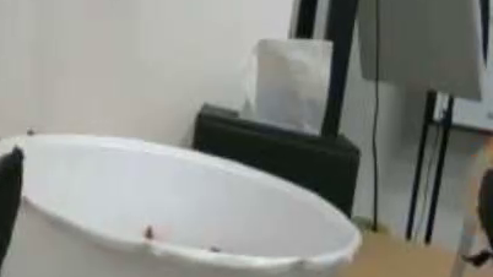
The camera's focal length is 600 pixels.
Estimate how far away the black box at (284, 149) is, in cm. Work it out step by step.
Real span ≈ 19.7 cm
Edges: (200, 112), (356, 181)
Span in pixels = √((356 − 200)² + (181 − 112)²) = 171 px
Depth = focal length × real span / span in pixels = 600 × 19.7 / 171 = 69.1 cm
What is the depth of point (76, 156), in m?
0.45
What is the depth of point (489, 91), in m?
2.77
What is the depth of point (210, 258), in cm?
26.9
